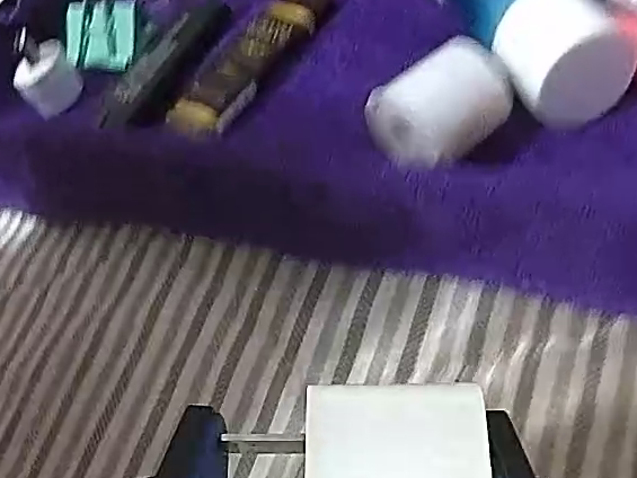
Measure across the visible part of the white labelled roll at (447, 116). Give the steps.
Real span ≈ 2.9 cm
Endpoints: (413, 65), (470, 150)
Span in the image = √((470 − 413)² + (150 − 65)²) = 102 px
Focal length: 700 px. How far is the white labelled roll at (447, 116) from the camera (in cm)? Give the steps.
Distance = focal length × real span / span in the image = 700 × 2.9 / 102 = 19.9 cm
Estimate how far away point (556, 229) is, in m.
0.15
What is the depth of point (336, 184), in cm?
16.8
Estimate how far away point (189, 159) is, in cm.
18.3
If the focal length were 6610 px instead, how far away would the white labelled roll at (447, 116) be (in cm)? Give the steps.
Distance = focal length × real span / span in the image = 6610 × 2.9 / 102 = 187.9 cm
